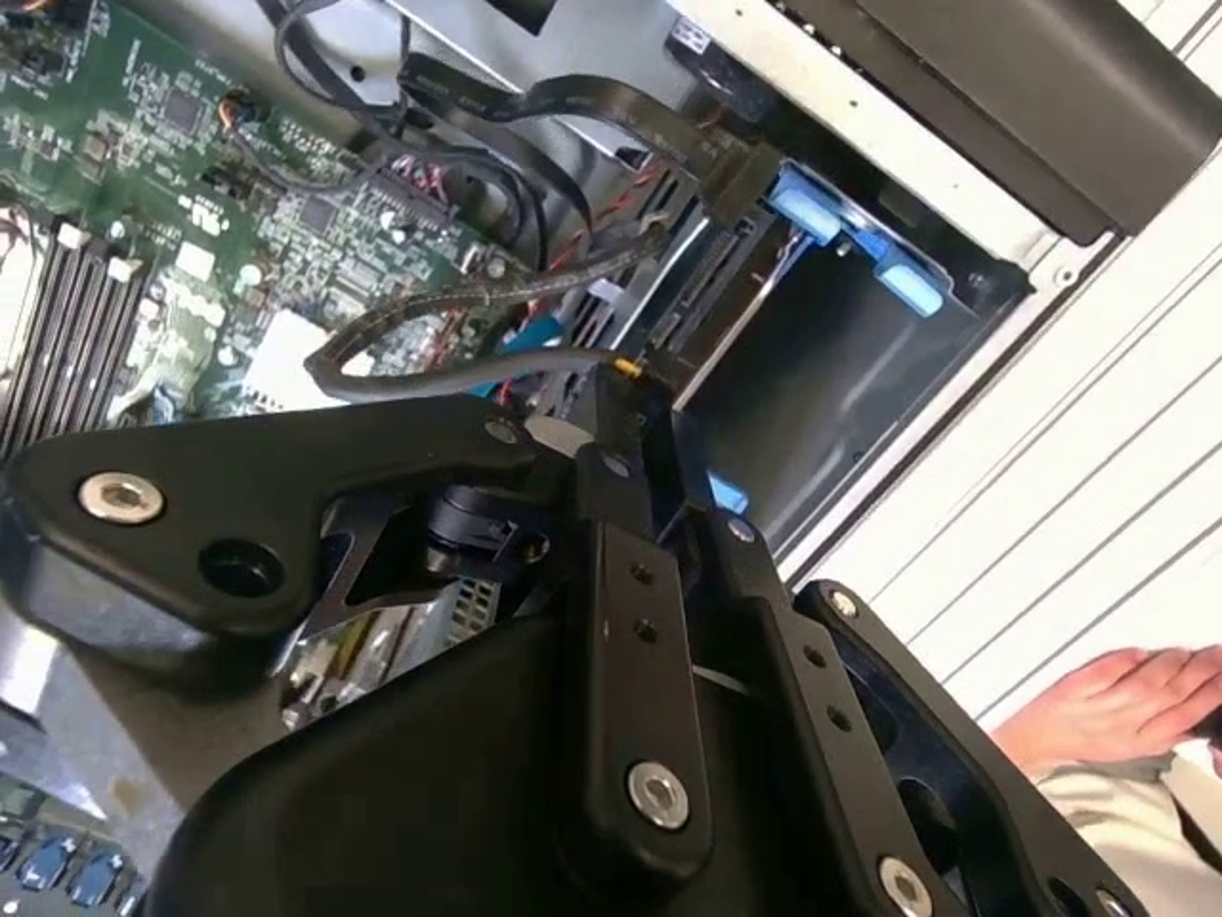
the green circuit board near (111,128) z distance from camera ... 0.295 m.
